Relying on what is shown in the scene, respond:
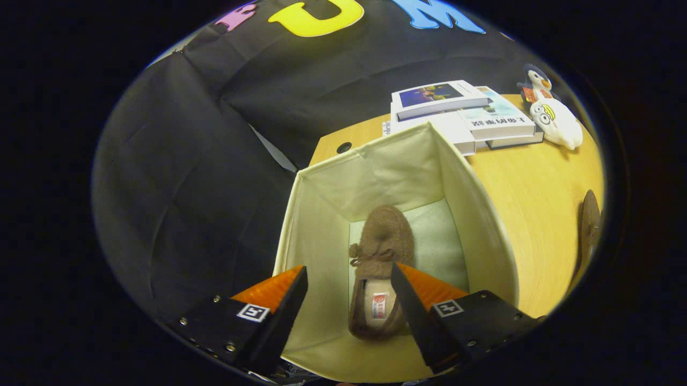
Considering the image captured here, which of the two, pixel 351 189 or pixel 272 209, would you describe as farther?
pixel 272 209

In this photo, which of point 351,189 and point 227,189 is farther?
point 227,189

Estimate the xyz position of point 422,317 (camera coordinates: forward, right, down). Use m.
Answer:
(0.067, 0.040, 0.073)

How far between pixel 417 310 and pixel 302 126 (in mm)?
813

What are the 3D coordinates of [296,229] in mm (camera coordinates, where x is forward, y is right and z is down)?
(195, -60, 39)

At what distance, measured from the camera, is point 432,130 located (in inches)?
6.53

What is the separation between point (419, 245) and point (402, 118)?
1.021 ft

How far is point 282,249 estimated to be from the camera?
0.168 m

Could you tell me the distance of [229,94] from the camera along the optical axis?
53.2cm

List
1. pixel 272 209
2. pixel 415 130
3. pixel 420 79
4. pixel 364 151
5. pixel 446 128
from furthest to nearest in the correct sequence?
1. pixel 272 209
2. pixel 420 79
3. pixel 446 128
4. pixel 364 151
5. pixel 415 130

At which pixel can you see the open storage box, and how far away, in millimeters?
(472, 214), 139 millimeters

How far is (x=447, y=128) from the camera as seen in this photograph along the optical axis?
26.7cm

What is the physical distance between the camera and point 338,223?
0.986ft

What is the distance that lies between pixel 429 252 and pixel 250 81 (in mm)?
903

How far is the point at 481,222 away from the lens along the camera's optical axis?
0.375 feet

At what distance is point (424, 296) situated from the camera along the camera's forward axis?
0.276 feet

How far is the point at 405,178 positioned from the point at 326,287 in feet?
0.677

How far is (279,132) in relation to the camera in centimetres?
74.7
